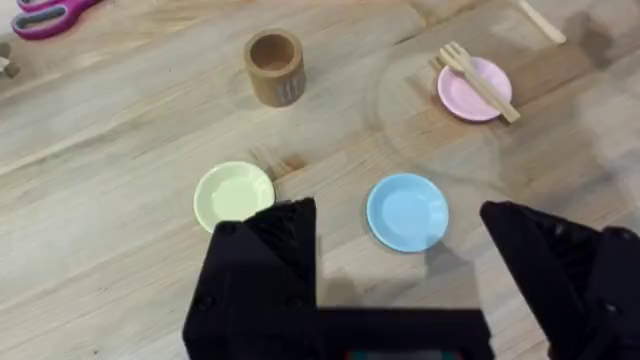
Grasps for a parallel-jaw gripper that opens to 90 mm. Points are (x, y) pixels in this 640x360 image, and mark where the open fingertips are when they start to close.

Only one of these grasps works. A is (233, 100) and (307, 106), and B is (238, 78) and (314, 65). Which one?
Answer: B

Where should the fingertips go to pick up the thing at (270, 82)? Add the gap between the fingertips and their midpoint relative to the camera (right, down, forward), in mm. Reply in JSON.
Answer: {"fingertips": [[239, 77], [312, 64]], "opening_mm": 78, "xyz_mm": [-43, -119, 386]}

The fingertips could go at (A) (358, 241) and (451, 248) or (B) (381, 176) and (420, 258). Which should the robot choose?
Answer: B

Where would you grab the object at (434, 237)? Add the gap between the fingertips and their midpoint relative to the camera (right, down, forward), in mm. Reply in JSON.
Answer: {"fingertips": [[371, 183], [440, 245]], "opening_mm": 90, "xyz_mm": [87, 30, 363]}

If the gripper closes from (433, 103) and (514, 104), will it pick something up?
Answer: Yes

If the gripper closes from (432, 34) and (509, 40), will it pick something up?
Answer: No

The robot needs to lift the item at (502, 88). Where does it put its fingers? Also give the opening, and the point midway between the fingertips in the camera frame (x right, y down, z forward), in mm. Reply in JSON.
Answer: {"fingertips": [[431, 90], [511, 86]], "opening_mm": 90, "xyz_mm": [171, -105, 403]}

